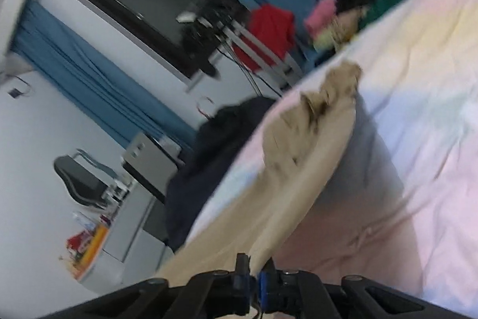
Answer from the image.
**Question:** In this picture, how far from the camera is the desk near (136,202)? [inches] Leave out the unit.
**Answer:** 61.6

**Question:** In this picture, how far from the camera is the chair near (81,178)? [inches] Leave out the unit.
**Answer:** 67.7

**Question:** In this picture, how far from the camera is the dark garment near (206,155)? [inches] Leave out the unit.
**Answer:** 32.4

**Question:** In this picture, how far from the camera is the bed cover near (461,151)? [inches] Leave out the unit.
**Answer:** 11.7

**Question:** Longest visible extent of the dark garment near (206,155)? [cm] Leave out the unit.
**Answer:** 46.8

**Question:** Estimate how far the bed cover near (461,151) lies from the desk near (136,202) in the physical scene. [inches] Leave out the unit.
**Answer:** 61.7

